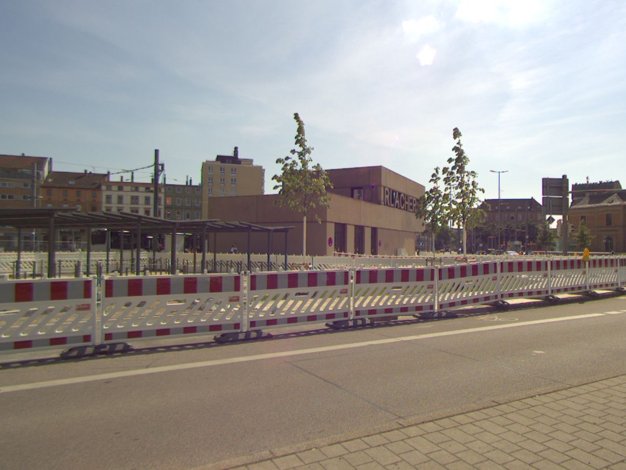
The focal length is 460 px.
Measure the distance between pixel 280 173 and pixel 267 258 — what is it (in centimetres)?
1014

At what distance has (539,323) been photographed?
8188mm

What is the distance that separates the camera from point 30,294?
6.50 m

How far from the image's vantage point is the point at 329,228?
27.6 meters

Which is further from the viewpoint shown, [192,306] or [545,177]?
[545,177]

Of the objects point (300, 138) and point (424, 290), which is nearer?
point (424, 290)

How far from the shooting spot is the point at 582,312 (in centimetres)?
938

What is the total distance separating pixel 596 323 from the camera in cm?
794

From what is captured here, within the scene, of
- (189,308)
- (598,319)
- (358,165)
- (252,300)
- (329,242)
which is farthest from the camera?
(358,165)

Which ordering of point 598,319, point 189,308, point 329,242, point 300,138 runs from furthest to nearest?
point 329,242
point 300,138
point 189,308
point 598,319

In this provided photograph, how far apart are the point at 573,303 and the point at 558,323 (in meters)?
3.58

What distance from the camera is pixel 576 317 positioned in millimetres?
8802

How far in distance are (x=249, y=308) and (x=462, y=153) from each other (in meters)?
11.0

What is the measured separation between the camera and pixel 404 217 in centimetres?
4063

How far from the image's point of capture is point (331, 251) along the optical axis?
88.1ft

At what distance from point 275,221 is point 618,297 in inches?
785

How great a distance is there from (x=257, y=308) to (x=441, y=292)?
5939 mm

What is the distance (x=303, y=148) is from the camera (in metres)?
15.5

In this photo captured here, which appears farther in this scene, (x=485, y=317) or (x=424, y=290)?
(x=424, y=290)

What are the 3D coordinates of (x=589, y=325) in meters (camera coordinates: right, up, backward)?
(4.92, -1.54, -7.79)

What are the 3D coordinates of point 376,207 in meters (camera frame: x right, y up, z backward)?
(4.89, 2.00, -34.63)

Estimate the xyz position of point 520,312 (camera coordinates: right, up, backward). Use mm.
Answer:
(4473, -1612, -9547)

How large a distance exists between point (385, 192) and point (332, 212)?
966 cm
